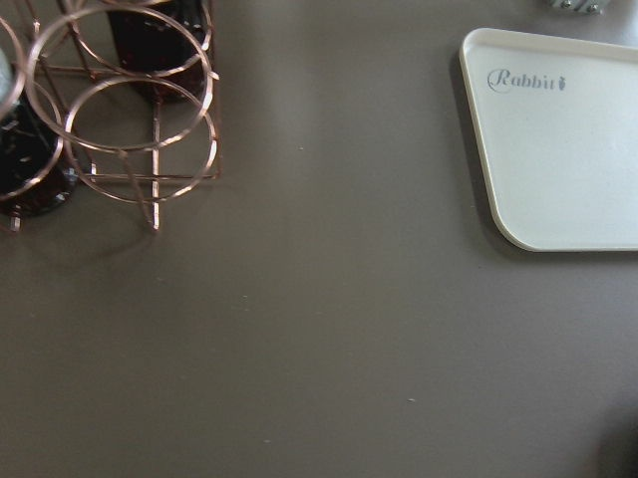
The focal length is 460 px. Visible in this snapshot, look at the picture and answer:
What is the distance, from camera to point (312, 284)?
34.0 cm

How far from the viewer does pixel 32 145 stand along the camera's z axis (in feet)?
0.844

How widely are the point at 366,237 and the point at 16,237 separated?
244mm

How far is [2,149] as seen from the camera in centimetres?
24.5

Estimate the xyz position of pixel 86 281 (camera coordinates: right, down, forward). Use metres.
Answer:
(-0.155, 0.026, 0.309)

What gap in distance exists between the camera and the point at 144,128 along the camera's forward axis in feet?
1.156

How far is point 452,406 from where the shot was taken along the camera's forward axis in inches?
13.03

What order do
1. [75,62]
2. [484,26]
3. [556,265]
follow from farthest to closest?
[484,26] > [556,265] > [75,62]

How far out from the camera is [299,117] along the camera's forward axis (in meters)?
0.383

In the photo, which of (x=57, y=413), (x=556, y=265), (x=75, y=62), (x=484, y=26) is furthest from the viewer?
(x=484, y=26)

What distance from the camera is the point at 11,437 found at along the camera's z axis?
0.272 m

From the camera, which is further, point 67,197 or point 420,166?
point 420,166

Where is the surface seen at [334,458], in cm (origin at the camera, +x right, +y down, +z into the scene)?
(1.0, 14.3, 30.5)

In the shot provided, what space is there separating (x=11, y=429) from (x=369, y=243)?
262mm

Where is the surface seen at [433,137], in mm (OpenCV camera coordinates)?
(99, -91, 405)

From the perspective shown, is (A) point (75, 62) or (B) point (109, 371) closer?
(B) point (109, 371)

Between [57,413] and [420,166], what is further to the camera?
[420,166]

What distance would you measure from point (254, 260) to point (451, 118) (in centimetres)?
22.1

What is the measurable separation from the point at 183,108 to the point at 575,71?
38.5 centimetres

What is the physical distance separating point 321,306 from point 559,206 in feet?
0.764

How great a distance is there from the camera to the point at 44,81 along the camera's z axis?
1.137 feet

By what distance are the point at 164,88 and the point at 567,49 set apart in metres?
0.400

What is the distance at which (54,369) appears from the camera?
0.288m
